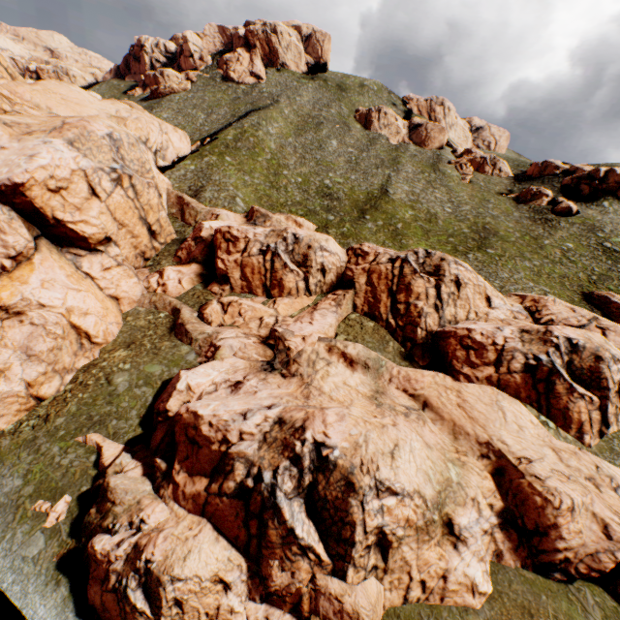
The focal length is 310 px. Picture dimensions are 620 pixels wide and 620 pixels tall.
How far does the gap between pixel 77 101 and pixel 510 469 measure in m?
68.4

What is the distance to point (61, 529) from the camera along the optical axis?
19.3 m

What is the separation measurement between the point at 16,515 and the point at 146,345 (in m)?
15.2

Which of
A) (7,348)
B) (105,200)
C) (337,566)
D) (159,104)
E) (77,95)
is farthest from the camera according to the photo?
(159,104)

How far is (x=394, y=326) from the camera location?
114 feet

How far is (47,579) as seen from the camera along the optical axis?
57.6ft

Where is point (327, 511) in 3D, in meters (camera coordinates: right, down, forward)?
(0.99, 11.06, 17.06)

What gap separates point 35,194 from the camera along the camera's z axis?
1128 inches

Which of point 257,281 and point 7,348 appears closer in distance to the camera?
point 7,348

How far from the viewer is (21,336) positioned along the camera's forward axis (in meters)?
26.4

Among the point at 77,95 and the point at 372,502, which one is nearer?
the point at 372,502

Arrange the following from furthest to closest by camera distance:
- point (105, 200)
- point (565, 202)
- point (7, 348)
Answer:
point (565, 202), point (105, 200), point (7, 348)

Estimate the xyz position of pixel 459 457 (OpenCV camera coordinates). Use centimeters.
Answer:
(1070, 1057, 2217)

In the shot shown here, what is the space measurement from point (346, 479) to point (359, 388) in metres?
10.2

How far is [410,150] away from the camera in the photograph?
76.5m

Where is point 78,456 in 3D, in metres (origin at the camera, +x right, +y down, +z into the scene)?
(-16.83, 10.69, 22.58)

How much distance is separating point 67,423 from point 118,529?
1127 centimetres

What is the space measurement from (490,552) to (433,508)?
216 inches

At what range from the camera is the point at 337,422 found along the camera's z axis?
19.7 metres

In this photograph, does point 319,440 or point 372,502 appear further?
point 319,440

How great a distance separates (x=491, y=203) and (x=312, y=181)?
37.2 meters

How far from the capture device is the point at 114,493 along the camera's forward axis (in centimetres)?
1917

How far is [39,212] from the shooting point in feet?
96.8
